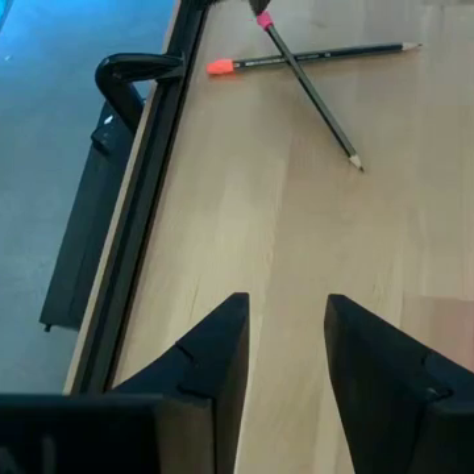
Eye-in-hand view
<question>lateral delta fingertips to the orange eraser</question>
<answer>1.4 inches to the left</answer>
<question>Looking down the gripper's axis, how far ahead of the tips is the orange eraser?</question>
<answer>12.1 inches</answer>
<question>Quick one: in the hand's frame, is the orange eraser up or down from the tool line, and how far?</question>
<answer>2.8 inches up</answer>
